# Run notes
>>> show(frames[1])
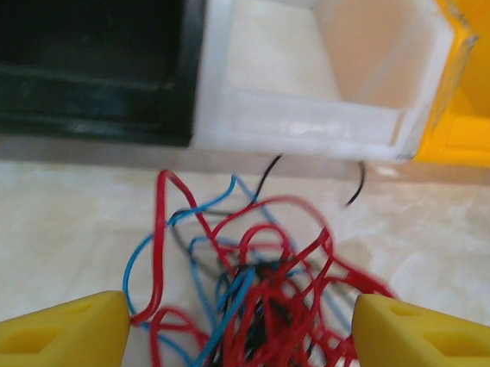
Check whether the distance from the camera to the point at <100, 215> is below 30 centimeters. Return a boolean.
true

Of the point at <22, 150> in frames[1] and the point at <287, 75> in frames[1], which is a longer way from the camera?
the point at <287, 75> in frames[1]

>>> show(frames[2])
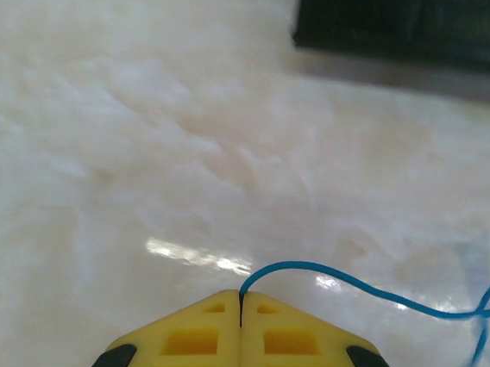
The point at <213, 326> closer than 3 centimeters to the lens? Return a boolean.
false

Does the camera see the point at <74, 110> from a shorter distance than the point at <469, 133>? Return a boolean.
false

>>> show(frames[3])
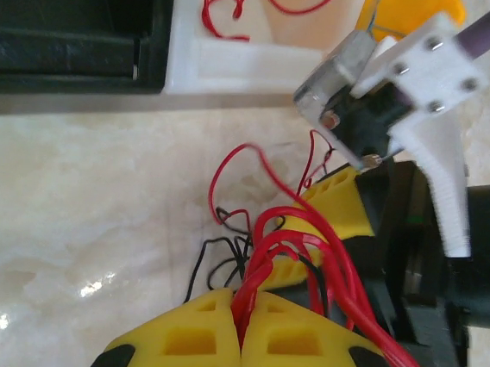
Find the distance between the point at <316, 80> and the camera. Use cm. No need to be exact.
about 11 centimeters

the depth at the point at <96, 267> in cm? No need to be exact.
about 16 centimeters

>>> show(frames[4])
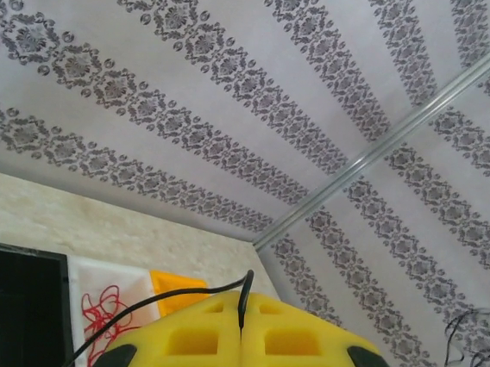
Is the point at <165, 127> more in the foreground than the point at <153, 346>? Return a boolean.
false

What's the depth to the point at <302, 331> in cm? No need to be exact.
about 7 centimeters

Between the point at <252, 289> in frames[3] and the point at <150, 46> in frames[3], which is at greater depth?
the point at <150, 46> in frames[3]

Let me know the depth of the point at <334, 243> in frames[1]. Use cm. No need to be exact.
about 18 centimeters

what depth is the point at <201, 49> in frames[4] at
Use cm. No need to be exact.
about 50 centimeters

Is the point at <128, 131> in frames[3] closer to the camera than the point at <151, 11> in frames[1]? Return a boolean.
true

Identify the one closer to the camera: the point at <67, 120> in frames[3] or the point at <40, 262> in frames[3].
the point at <40, 262> in frames[3]

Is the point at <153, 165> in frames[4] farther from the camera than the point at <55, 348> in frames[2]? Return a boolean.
true

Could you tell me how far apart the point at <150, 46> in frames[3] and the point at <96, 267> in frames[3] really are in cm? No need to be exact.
about 11 centimeters

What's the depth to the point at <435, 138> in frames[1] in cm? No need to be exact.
about 18 centimeters

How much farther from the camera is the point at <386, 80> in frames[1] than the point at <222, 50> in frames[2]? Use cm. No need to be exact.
3 centimeters

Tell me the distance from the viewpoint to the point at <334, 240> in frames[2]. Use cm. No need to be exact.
about 15 centimeters

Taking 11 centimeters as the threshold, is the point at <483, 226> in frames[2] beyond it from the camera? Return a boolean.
true

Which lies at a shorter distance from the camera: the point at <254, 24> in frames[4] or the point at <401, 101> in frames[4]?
the point at <254, 24> in frames[4]

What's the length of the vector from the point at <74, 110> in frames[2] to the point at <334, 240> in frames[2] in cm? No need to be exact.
about 15 centimeters

